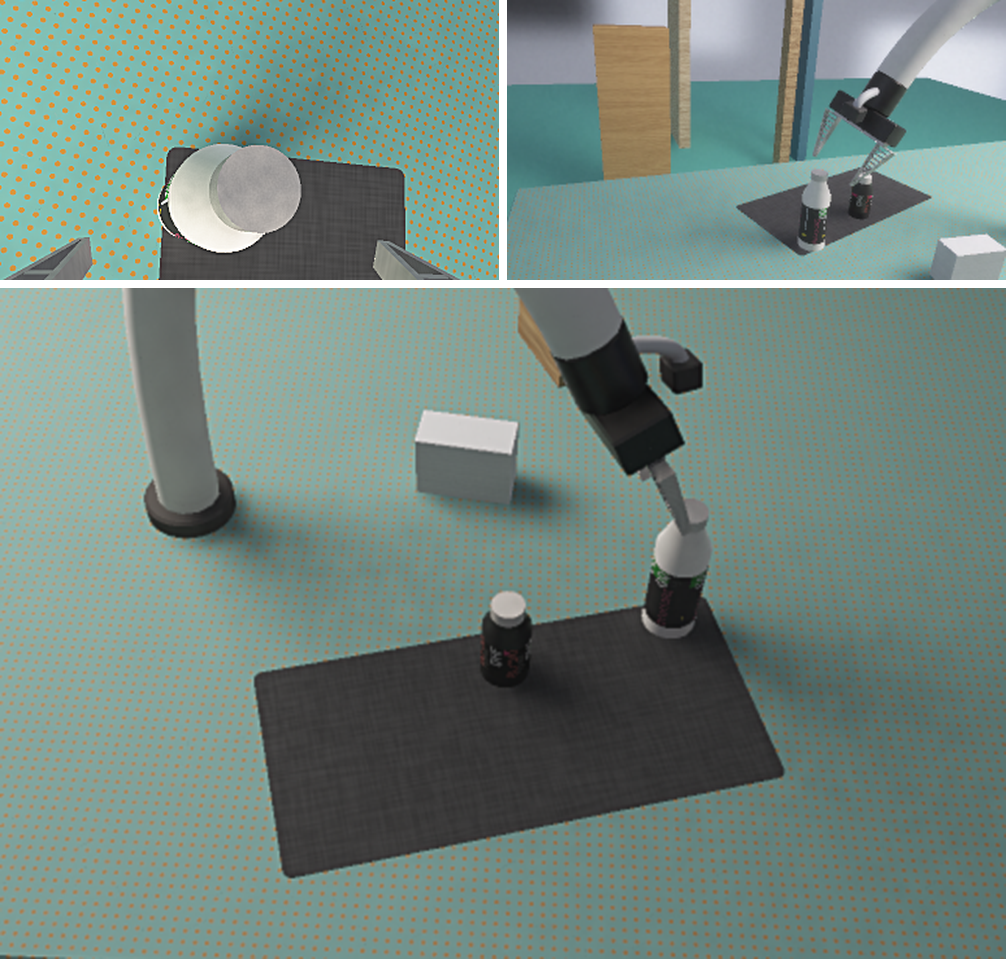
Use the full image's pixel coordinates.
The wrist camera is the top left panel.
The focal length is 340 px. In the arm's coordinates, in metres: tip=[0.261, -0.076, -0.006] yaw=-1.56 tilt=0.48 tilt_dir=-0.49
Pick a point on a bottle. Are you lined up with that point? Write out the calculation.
Bottle: pixel (235, 194)
Going straight down, the gripper lands at: (206, 243)
Error right in the picture ≈ 0.001 m
Error up in the picture ≈ 0.018 m
Picture right, in the arm's axes = (cos(yaw), sin(yaw)) = (cos(-1.56), sin(-1.56)) = (0.011, -1.000)
Picture up, in the arm's axes = (-sin(yaw), cos(yaw)) = (1.000, 0.011)
Move = error right * picture right + error up * picture up = 0.001 * (0.011, -1.000) + 0.018 * (1.000, 0.011) = (0.018, -0.001) m
Target = tip + move = (0.261, -0.076) + (0.018, -0.001) = (0.279, -0.077) m
Length of the move = sqrt(0.018^2 + (-0.001)^2) = 0.018 m
Lined up (within 0.02 m)? 0.018 < 0.02, so yes
